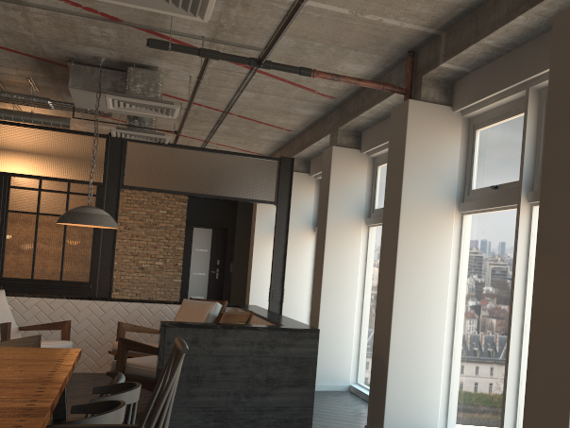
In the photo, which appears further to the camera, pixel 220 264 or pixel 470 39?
pixel 220 264

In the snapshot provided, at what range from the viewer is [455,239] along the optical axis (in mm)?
6208

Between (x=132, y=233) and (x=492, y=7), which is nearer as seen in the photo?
(x=492, y=7)

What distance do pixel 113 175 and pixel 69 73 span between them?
85.5 inches

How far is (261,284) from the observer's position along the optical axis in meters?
14.3

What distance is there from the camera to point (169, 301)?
9.81 metres

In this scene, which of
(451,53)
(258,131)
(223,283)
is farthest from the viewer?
(223,283)

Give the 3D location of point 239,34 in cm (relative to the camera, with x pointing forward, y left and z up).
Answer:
(671, 32, 140)

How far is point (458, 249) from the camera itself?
6.21 meters

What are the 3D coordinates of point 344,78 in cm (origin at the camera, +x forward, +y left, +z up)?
(624, -46, 103)

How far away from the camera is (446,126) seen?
6205 millimetres

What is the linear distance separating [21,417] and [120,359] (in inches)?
176

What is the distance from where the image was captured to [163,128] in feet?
39.2

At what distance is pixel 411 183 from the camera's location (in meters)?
6.13

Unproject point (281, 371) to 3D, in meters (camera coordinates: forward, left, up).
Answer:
(6.50, 0.02, -1.25)

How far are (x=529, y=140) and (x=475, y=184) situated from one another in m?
1.11

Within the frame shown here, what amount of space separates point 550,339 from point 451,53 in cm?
271

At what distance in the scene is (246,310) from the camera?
359 inches

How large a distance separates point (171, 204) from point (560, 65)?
12.1 m

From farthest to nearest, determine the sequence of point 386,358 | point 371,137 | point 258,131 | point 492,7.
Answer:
point 258,131, point 371,137, point 386,358, point 492,7

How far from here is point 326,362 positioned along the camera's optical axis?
28.8 ft

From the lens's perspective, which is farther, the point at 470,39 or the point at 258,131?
the point at 258,131

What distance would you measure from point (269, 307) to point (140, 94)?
141 inches
